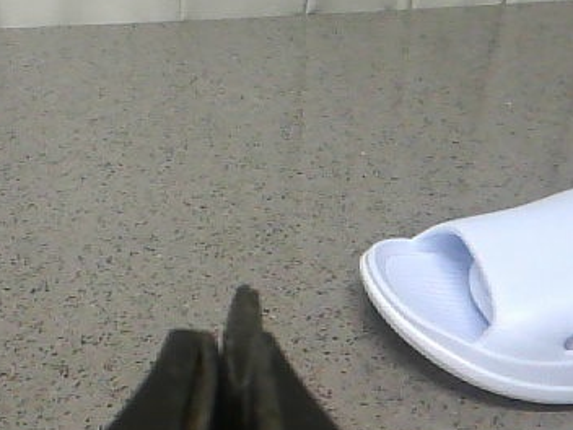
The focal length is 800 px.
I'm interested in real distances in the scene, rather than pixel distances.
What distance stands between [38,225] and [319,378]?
0.643 ft

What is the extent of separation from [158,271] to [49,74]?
10.70 inches

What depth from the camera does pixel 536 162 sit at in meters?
0.541

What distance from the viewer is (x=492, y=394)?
371 mm

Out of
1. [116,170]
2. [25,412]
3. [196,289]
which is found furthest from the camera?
[116,170]

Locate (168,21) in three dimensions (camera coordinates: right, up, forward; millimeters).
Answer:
(-108, 177, 725)

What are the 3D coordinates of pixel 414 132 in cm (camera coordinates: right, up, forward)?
(8.9, 5.8, 56.9)

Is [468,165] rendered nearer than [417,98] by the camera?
Yes

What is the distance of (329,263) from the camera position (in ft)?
1.455

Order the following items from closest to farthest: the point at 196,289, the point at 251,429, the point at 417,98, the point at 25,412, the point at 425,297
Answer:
the point at 251,429
the point at 25,412
the point at 425,297
the point at 196,289
the point at 417,98

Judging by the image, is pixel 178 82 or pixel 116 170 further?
pixel 178 82

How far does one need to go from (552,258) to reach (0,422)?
0.256 metres

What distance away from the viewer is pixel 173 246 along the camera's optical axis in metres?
0.450

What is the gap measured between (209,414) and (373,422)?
0.886ft

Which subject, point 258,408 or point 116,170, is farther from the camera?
point 116,170

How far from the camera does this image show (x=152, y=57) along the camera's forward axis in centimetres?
66.0

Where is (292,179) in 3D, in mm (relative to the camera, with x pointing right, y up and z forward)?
(4, 22, 513)

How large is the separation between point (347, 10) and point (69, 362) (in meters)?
0.494

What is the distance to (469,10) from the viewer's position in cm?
77.1

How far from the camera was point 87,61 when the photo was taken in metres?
0.650

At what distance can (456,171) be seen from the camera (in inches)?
20.77

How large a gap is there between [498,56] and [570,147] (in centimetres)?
15.2

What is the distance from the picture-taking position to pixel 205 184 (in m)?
0.503
